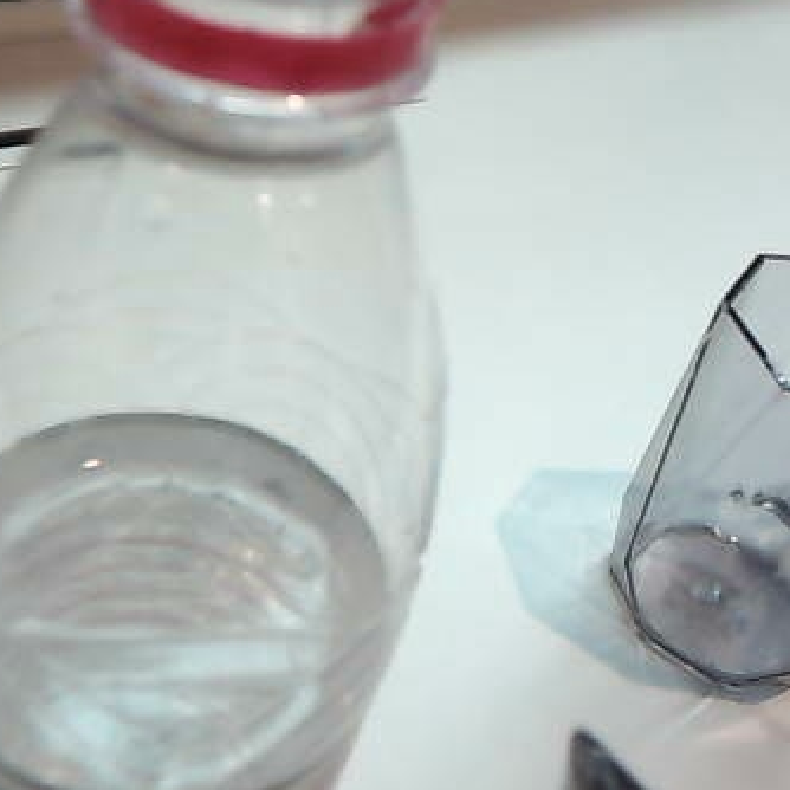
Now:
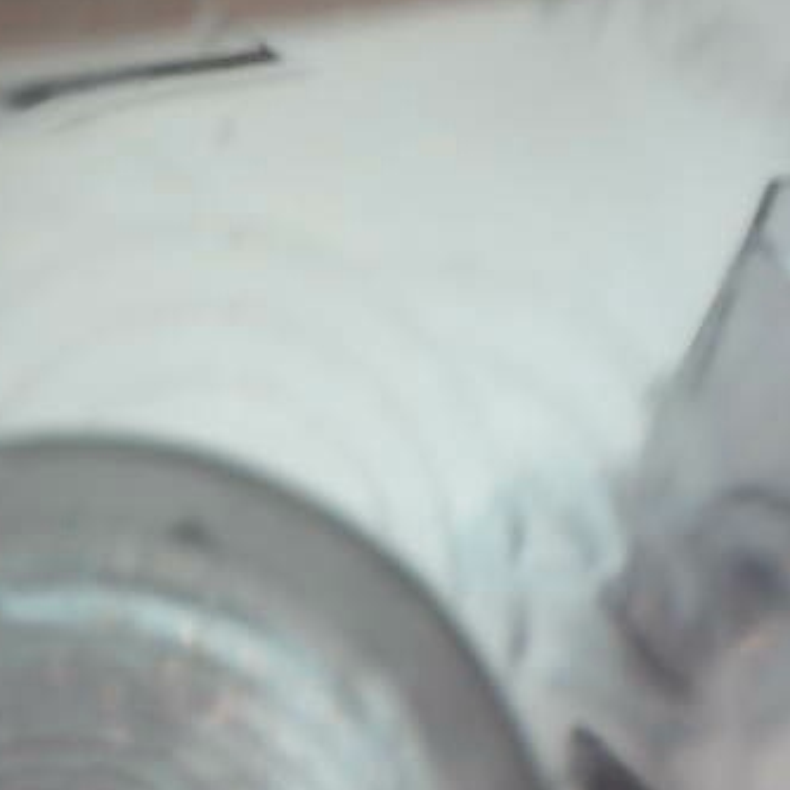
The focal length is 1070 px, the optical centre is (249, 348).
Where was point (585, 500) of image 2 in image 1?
[609, 491]
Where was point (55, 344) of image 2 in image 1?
[193, 335]
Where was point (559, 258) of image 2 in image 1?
[627, 283]
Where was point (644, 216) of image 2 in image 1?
[715, 246]
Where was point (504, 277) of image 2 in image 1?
[574, 298]
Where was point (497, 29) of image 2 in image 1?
[610, 57]
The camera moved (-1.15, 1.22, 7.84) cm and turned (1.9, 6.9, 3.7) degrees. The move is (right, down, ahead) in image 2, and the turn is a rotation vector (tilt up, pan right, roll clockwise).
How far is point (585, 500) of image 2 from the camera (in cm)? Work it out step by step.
In image 1: (609, 491)
Lens distortion: small
With the camera's turn undone = (609, 491) rotated by (-1.9, -6.9, -3.7) degrees = (481, 503)
Parallax in x = 481 - 585 = -104 px
Pixels from centre = 481 - 249 = 232 px
Depth = (focal length * move right - pixels from centre * move ahead) / parallax = (1070 * (-1.15) - 232 * 7.84) / (-104) = (-1230.5 - 1818.88) / (-104) = -3049.38 / (-104) = 29.3 cm
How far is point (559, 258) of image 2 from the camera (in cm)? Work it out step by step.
In image 1: (627, 283)
Lens distortion: small
With the camera's turn undone = (627, 283) rotated by (-1.9, -6.9, -3.7) degrees = (483, 301)
Parallax in x = 483 - 559 = -76 px
Pixels from centre = 483 - 249 = 234 px
Depth = (focal length * move right - pixels from centre * move ahead) / parallax = (1070 * (-1.15) - 234 * 7.84) / (-76) = (-1230.5 - 1834.56) / (-76) = -3065.06 / (-76) = 40.3 cm
